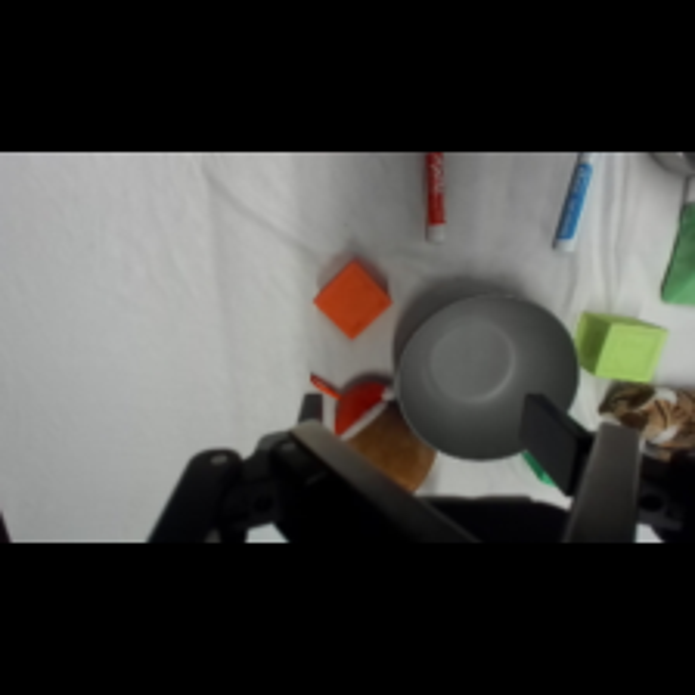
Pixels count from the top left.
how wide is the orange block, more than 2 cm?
Yep.
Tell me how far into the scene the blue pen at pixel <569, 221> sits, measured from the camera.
37.4 cm.
